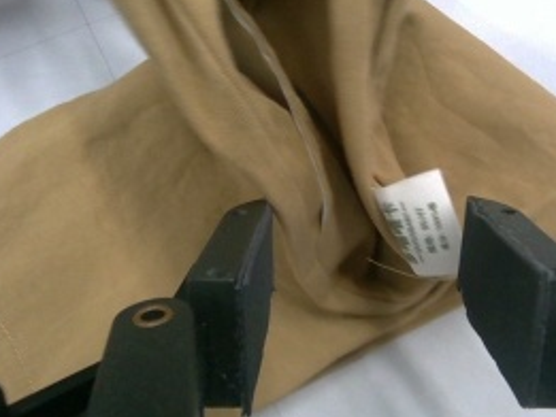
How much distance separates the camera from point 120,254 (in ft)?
0.592

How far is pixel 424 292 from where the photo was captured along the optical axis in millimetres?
140

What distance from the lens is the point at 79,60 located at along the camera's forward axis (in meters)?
0.254

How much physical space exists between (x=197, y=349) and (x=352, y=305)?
0.282 ft

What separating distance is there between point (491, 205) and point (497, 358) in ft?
0.101

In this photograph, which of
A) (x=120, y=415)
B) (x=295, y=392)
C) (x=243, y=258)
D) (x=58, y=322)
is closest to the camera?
(x=120, y=415)

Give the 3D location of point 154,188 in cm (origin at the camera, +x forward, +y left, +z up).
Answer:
(19.2, 4.9, 0.8)

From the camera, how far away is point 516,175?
15.1 centimetres

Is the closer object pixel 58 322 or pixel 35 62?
pixel 58 322

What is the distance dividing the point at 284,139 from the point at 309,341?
0.212 ft

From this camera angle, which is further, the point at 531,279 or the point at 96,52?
the point at 96,52

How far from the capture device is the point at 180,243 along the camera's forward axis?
179mm

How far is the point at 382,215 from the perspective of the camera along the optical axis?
0.368 ft

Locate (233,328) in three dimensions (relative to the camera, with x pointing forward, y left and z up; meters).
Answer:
(0.073, 0.007, -0.019)

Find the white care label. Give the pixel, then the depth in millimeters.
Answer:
(418, 218), 107 millimeters

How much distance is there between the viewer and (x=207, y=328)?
0.241ft

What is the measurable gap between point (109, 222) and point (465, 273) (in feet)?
0.459

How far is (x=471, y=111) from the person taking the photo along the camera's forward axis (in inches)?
6.52
